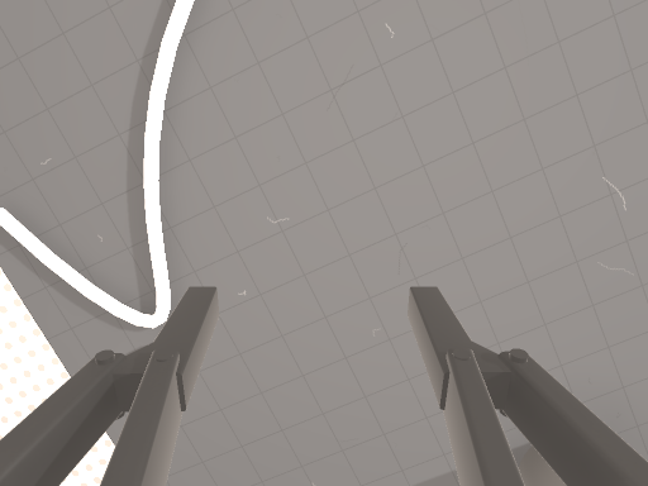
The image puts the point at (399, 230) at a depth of 22.5cm.
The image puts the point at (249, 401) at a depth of 24.9cm.
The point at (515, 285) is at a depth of 23.0cm.
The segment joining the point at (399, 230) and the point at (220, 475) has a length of 16.6cm.
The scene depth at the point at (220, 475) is 26.0cm.
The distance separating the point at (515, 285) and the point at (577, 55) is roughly 10.7cm.
